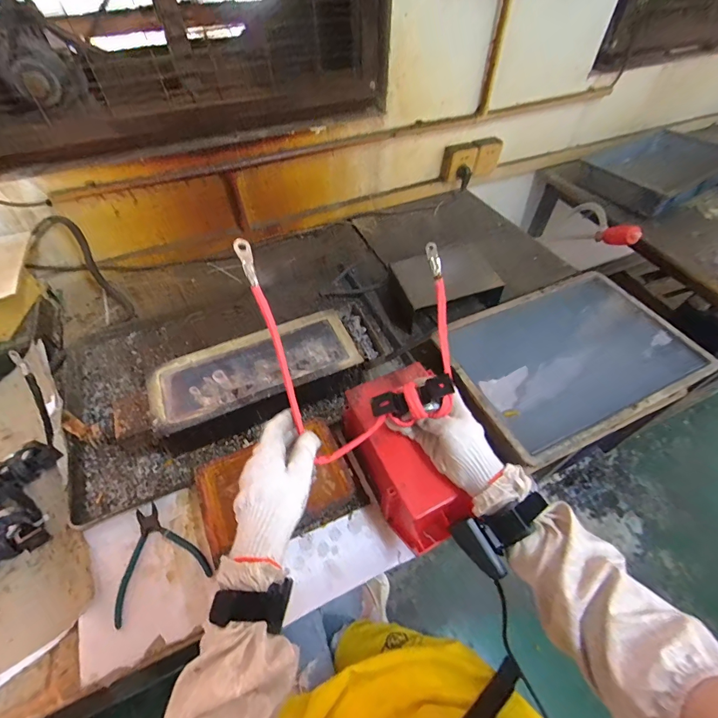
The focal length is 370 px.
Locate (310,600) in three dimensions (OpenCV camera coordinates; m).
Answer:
(-0.063, 0.313, 0.479)

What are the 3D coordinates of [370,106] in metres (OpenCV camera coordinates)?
(0.027, -0.625, 0.914)

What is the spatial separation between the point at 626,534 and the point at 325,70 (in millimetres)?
1764

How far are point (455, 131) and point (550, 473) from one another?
1.299m

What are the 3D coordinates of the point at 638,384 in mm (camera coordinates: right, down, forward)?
(635, 58, 837)

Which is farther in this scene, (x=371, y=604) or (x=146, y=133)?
(x=371, y=604)

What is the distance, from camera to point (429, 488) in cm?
48.4

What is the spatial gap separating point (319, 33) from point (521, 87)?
0.814m

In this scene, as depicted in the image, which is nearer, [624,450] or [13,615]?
[13,615]

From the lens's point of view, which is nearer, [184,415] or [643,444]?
[184,415]

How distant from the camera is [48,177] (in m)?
0.742

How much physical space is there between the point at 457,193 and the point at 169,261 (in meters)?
0.880

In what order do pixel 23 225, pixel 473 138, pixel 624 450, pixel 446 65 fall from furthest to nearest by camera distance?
pixel 624 450, pixel 473 138, pixel 446 65, pixel 23 225

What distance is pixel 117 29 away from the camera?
68.3cm

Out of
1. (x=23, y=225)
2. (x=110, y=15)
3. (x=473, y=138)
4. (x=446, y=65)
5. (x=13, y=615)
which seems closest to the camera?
(x=13, y=615)

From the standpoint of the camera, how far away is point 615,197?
1.220 m

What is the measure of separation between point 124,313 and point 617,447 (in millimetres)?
1889

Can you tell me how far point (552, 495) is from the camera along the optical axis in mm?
1427

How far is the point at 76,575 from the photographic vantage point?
51.9 cm

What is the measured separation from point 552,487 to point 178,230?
157.2 cm

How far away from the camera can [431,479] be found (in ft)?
1.603

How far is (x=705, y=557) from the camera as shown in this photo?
1.310m

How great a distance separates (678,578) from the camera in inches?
50.13
